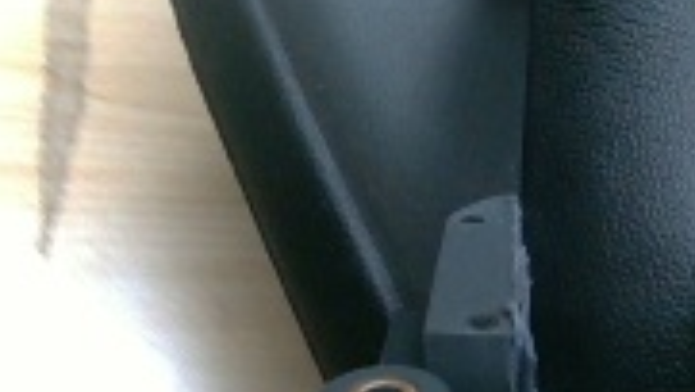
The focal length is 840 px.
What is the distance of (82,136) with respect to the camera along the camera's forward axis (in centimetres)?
20.5

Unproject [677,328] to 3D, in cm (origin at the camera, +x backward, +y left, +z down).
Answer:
(-8.3, -3.5, 1.4)

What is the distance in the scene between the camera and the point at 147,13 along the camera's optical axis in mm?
224

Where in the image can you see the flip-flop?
(309,48)

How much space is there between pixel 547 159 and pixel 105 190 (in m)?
0.133

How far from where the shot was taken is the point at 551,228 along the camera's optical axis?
0.088 m

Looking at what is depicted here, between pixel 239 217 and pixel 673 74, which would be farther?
pixel 239 217

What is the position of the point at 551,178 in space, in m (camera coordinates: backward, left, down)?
(-0.088, -0.022, -0.002)

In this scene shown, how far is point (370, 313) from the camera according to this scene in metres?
0.096

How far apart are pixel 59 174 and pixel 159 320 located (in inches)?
1.57

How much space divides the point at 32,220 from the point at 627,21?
14.4 cm

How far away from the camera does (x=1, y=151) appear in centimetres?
19.9

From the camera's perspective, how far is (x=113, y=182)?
201mm

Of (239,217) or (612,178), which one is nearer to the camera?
(612,178)

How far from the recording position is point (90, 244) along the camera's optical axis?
19.3 cm

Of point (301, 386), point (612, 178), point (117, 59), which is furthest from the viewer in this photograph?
point (117, 59)

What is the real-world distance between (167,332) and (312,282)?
0.094 meters

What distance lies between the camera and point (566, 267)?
0.284ft
